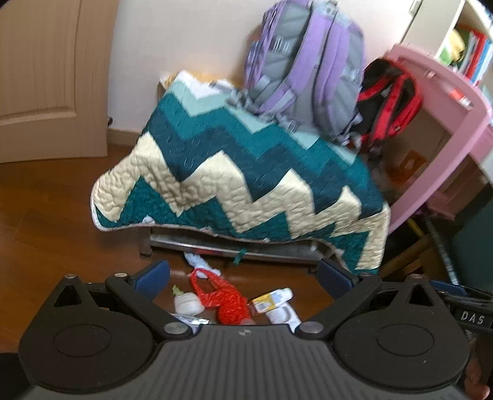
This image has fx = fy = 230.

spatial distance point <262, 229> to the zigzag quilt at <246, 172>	15 cm
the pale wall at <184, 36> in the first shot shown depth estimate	59 cm
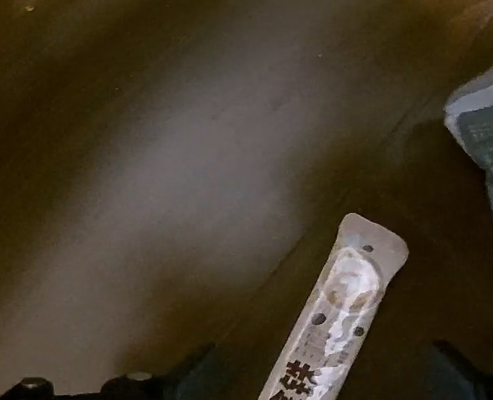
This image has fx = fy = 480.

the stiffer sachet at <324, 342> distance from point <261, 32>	14 cm
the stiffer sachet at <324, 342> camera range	19 cm
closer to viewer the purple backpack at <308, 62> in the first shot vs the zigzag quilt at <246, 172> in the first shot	the zigzag quilt
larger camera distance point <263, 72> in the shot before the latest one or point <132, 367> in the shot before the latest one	point <263, 72> in the shot before the latest one
